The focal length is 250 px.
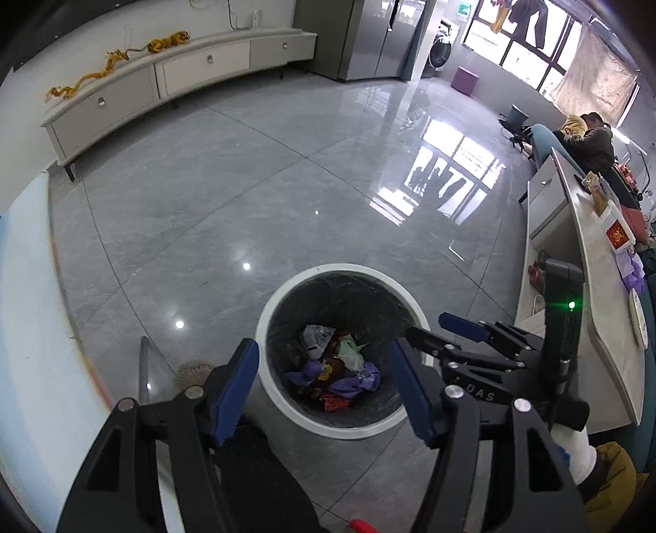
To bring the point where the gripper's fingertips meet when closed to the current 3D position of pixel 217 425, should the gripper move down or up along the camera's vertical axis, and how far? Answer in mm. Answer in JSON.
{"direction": "down", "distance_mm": 17}

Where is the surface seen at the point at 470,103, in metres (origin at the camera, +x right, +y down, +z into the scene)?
(1.832, -2.164, 2.188)

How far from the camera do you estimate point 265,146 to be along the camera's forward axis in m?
0.93

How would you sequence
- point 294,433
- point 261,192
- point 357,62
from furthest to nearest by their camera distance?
point 357,62 > point 261,192 > point 294,433

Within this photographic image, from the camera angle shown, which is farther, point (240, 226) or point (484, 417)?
point (240, 226)

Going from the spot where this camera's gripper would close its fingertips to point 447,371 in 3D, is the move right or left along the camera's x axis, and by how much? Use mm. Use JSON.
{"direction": "right", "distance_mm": 86}

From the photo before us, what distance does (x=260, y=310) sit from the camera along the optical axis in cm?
60.5

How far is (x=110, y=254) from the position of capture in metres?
0.59

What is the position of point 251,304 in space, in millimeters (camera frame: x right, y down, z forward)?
(-182, 69, 609)

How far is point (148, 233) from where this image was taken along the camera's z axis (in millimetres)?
653

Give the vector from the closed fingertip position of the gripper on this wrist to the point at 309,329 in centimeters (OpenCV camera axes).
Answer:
(-2.8, 6.9, 35.2)

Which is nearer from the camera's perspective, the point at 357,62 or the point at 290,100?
the point at 290,100

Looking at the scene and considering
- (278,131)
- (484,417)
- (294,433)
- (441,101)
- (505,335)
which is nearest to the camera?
(484,417)

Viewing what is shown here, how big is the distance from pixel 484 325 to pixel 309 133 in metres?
1.10

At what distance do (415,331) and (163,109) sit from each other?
1753 mm

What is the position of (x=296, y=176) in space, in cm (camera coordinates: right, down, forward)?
(-10.0, -35.9, 85.9)

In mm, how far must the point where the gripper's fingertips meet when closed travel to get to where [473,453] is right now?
93

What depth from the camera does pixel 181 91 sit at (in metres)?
0.95

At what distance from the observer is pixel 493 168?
4.160 ft

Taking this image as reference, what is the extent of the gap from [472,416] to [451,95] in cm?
329.0

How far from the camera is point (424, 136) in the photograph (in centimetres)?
123.7

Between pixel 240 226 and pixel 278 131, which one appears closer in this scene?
pixel 240 226

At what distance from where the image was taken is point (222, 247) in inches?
26.46

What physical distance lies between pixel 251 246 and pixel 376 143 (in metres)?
0.81

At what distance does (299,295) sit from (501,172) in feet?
5.54

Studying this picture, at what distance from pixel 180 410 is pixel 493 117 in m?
3.60

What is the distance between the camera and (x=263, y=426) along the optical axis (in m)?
0.47
